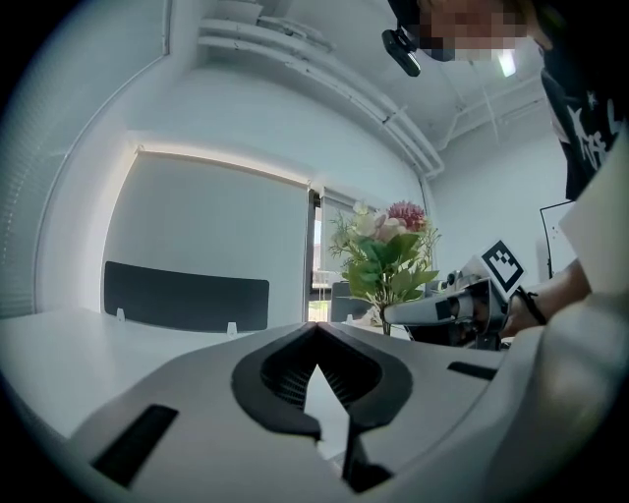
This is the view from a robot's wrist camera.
depth separation the point at 220,148 to the point at 328,121 (millimeters): 424
camera depth of the point at 264,196 (millimeters): 886
the point at 384,280 observed depth (millimeters): 162
the point at 322,281 depth (from camera) (millimeters): 1111
depth of the point at 309,199 (millimeters): 1093
depth of the point at 348,189 (millimeters): 1154
the point at 322,281 → the point at 348,189 length (millimeters): 777
spatial distance the point at 309,199 to the point at 384,280 (millimeters): 1031
